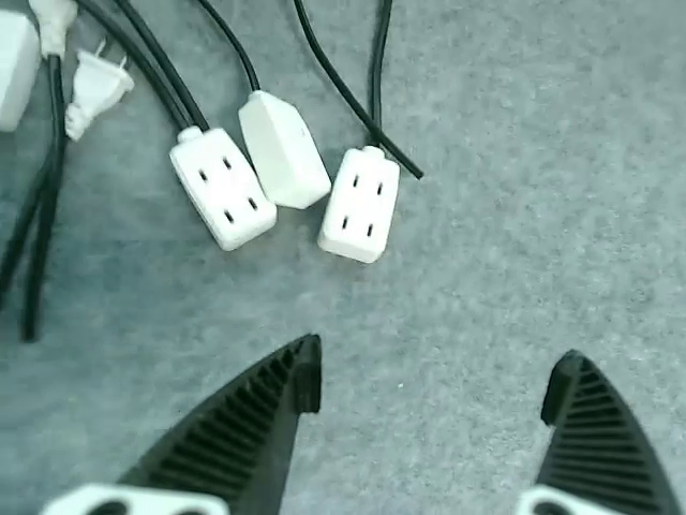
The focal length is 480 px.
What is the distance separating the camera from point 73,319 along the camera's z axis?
201 mm

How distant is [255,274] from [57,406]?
9.5cm

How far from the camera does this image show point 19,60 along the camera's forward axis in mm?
211

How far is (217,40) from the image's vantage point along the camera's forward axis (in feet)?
0.76

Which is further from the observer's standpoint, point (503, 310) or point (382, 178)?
point (503, 310)

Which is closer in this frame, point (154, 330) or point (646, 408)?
point (154, 330)

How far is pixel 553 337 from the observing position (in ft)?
0.79

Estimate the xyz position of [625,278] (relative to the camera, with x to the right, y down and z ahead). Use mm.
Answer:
(140, 10, 251)

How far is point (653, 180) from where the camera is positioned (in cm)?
26.4

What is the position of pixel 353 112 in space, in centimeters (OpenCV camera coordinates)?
(-0.1, -7.2, 23.8)

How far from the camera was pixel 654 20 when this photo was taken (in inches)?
11.24

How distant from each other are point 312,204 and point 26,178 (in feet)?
0.40

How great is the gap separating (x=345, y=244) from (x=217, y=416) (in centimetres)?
12.5

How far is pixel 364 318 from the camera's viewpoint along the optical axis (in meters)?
0.22

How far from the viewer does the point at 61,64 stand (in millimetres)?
215

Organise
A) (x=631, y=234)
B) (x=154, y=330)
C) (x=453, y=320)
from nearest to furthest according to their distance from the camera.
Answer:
(x=154, y=330) → (x=453, y=320) → (x=631, y=234)

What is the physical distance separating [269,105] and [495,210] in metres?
0.12

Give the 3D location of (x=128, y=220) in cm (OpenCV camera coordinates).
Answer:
(-9.9, -1.6, 21.0)

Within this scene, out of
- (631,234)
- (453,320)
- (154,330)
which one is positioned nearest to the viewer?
(154,330)

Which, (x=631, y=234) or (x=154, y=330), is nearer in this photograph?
(x=154, y=330)

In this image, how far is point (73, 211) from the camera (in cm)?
20.6

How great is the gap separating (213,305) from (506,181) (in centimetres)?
15.5
